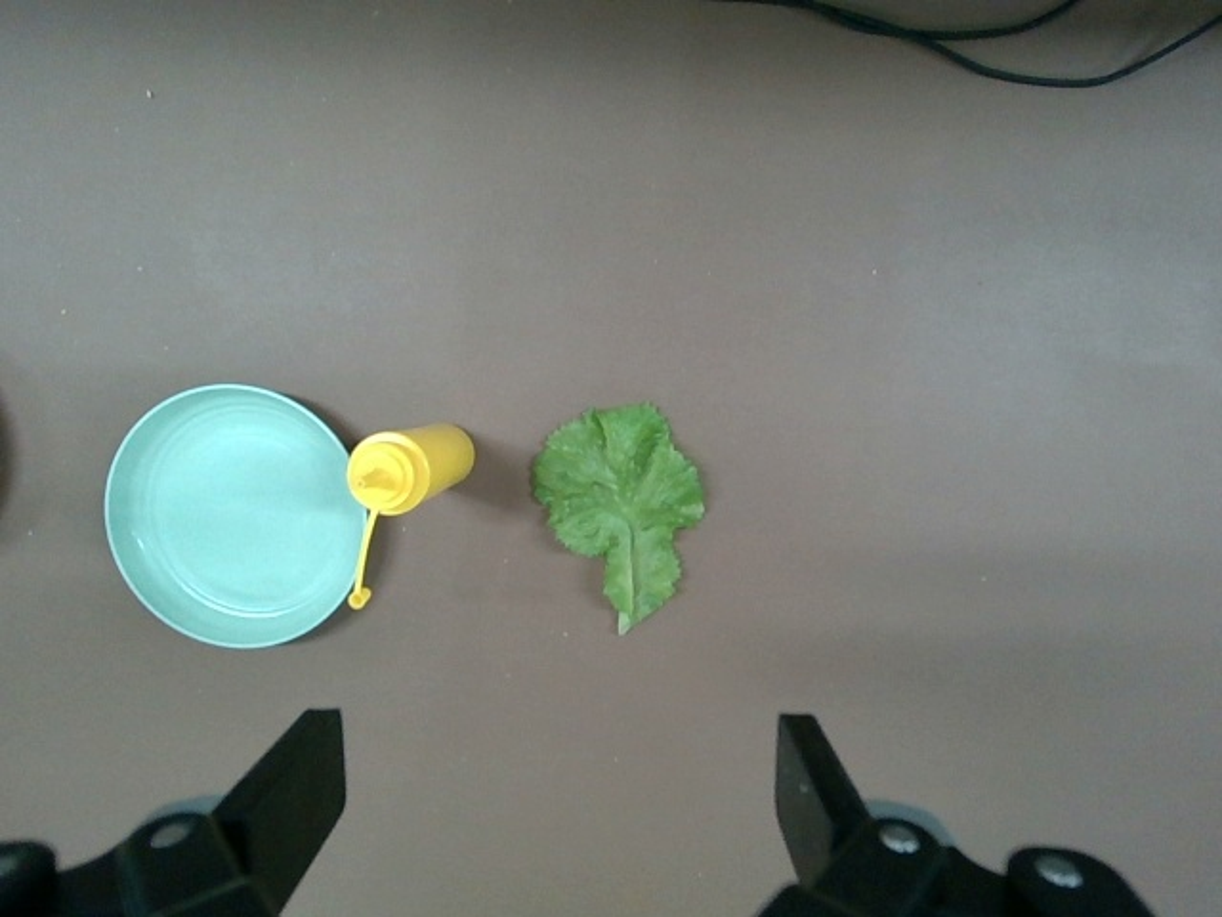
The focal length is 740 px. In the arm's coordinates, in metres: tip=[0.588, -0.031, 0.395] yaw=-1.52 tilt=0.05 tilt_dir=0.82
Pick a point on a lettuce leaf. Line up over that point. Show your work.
Lettuce leaf: pixel (619, 488)
Spot straight below the gripper: (615, 501)
Error right in the image: about 0.003 m
Error up in the image: about 0.009 m
Image right, in the arm's axes = (cos(yaw), sin(yaw)) = (cos(-1.52), sin(-1.52)) = (0.051, -0.999)
Image up, in the arm's axes = (-sin(yaw), cos(yaw)) = (0.999, 0.051)
Move = error right * image right + error up * image up = 0.003 * (0.051, -0.999) + 0.009 * (0.999, 0.051) = (0.009, -0.003) m
Target = tip + move = (0.588, -0.031) + (0.009, -0.003) = (0.597, -0.034) m
Distance to move = sqrt(0.009^2 + (-0.003)^2) = 0.009 m
Lined up before moving (within 0.02 m)? 0.009 < 0.02, so yes
